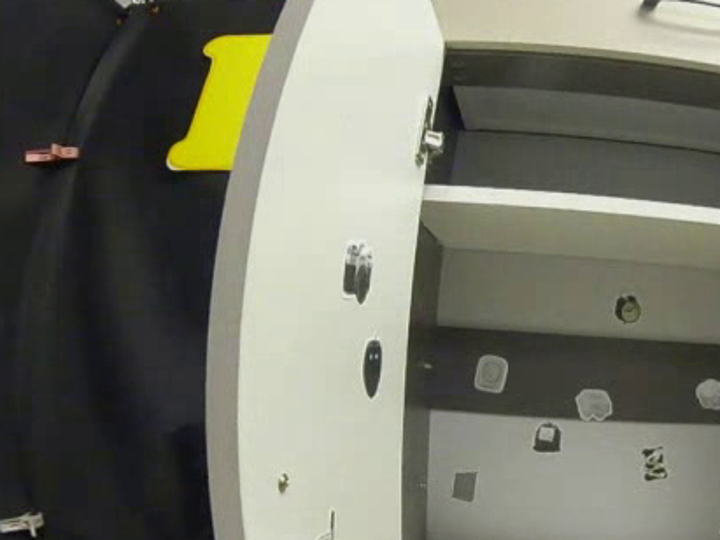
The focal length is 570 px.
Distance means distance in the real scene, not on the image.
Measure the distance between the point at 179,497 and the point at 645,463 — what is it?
27.86 inches

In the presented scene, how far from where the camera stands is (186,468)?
0.824 metres

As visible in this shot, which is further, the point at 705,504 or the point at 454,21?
the point at 705,504

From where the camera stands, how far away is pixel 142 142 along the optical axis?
904mm

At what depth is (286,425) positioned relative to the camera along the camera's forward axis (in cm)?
22.9

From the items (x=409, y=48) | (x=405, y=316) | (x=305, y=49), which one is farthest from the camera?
(x=405, y=316)

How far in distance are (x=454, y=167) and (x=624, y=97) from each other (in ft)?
0.813

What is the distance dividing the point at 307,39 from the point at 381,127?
122 mm

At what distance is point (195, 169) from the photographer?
0.888 metres

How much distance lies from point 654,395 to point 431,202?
40.9 cm

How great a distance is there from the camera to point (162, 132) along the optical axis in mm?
904

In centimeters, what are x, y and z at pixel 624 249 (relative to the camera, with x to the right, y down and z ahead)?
(28.2, -2.9, 56.7)

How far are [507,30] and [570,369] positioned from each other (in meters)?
0.447

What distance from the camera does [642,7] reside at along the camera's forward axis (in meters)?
0.410

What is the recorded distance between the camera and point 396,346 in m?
0.414

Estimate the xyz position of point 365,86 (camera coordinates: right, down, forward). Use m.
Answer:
(-0.004, -0.109, 0.289)

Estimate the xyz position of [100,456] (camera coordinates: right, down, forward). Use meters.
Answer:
(-0.460, 0.310, 0.824)

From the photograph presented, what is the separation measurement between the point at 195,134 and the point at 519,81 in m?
0.575

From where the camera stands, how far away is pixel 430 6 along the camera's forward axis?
1.248 ft

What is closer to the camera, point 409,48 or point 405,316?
point 409,48

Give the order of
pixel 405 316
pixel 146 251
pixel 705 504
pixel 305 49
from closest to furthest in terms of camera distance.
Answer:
pixel 305 49 → pixel 405 316 → pixel 705 504 → pixel 146 251

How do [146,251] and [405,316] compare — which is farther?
[146,251]

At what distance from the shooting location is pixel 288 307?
0.755ft
